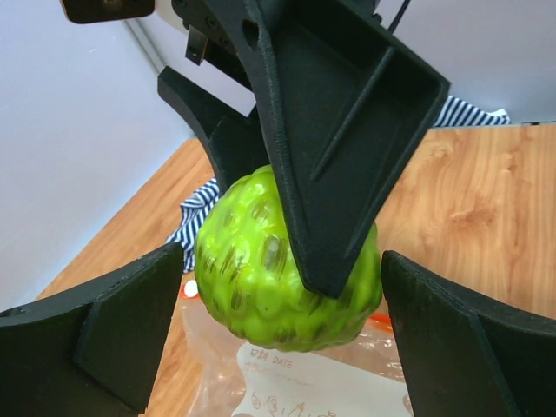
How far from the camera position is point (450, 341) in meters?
0.09

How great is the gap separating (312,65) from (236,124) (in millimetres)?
83

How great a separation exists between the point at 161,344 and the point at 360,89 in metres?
0.11

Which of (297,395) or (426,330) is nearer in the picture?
(426,330)

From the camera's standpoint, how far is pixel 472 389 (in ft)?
0.25

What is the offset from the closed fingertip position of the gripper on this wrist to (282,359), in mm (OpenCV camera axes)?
(0, 75, 65)

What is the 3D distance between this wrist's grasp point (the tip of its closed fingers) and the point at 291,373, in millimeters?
98

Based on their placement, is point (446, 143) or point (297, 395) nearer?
point (297, 395)

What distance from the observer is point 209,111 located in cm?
18.2

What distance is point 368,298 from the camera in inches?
4.61

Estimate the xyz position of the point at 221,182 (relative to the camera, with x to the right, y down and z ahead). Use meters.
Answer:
(-0.032, -0.015, 0.177)

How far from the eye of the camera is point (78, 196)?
0.61 meters

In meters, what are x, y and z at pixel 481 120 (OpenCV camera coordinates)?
(0.278, -0.128, 0.471)

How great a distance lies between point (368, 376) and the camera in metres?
0.20

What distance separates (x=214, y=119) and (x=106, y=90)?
0.57 metres

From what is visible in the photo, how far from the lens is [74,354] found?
7.3 cm

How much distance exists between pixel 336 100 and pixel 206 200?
416 mm

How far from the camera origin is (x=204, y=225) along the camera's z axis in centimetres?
13.1

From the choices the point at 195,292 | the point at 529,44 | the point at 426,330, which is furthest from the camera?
the point at 529,44

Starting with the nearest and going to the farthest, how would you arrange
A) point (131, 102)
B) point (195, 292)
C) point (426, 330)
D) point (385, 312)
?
1. point (426, 330)
2. point (385, 312)
3. point (195, 292)
4. point (131, 102)

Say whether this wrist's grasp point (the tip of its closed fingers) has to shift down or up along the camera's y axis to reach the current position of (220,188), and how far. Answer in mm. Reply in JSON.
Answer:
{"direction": "up", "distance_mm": 31}

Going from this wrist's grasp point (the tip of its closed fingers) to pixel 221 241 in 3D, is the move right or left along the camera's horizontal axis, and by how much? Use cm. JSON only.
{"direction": "left", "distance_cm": 2.0}

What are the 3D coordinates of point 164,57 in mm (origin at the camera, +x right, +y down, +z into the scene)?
(-244, -316, 692)

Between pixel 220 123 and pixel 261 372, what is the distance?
0.15 meters

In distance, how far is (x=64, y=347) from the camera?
0.07 metres
